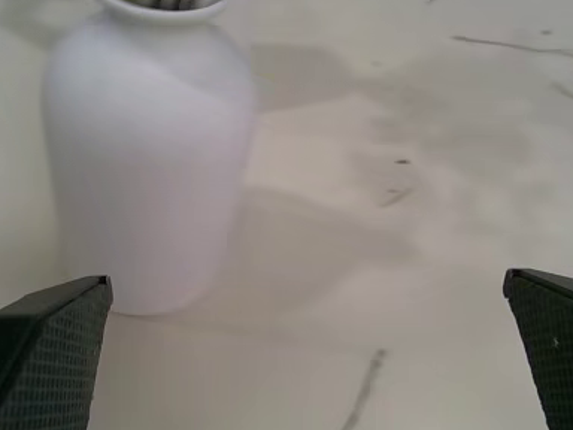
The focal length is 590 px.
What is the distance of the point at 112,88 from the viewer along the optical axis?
0.190 metres

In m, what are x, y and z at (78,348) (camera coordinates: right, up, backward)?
(-0.030, -0.020, -0.084)

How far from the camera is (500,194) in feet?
1.205

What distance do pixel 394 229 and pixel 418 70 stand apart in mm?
166

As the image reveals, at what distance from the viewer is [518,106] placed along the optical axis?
43.9 centimetres

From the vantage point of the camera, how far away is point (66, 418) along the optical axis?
0.255ft

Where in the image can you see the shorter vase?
(148,164)

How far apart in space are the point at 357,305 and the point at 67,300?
0.217 m

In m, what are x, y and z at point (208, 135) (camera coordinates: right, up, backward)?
(-0.027, 0.027, -0.200)

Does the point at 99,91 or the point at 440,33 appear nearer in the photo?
the point at 99,91

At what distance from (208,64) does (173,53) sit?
0.012 meters

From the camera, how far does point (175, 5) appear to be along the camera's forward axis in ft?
0.657

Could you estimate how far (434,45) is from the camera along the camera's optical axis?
1.550 ft

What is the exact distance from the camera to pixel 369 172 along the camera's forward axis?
1.169 ft

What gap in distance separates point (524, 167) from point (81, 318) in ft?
1.181

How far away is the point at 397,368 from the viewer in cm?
26.5

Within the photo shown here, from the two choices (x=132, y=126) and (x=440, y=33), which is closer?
(x=132, y=126)

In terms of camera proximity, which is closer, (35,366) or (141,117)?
(35,366)
